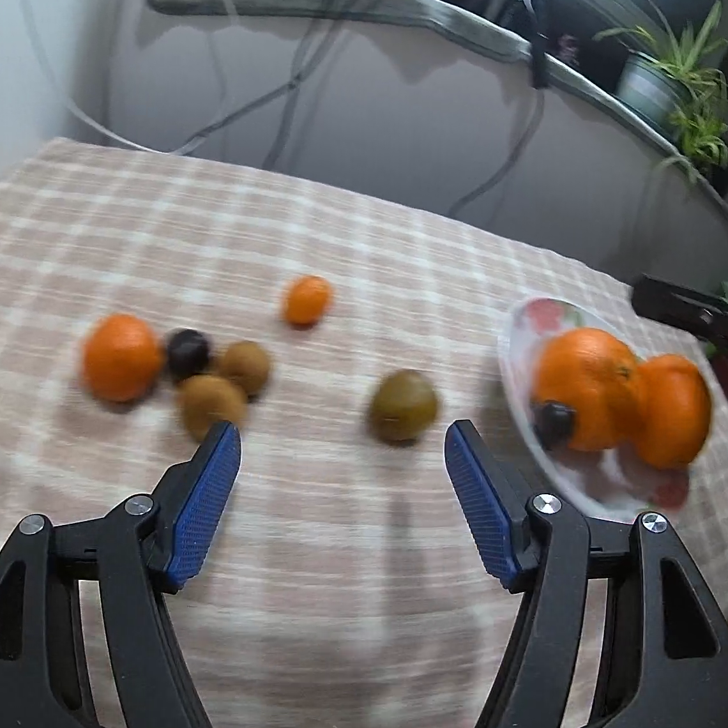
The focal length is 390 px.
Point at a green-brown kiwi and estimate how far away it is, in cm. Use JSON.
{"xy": [403, 407], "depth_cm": 16.8}
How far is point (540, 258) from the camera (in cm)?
36.3
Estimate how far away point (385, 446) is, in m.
0.18
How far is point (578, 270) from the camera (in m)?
0.38
